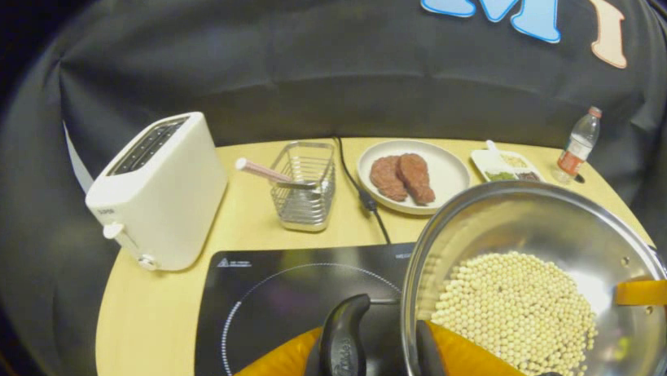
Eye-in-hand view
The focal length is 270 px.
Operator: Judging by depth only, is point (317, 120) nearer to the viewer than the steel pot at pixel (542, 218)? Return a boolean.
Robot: false
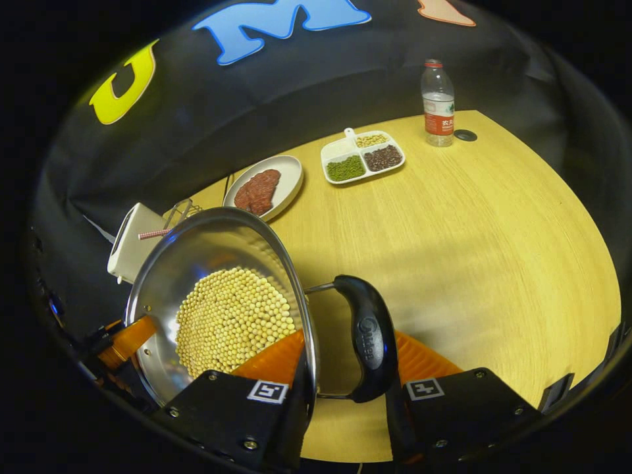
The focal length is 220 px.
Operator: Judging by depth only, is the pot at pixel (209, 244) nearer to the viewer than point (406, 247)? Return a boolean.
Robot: true
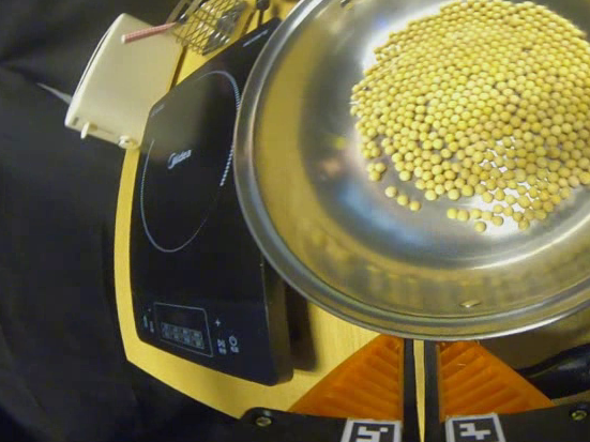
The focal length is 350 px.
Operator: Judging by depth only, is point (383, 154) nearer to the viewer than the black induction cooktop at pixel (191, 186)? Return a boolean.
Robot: true
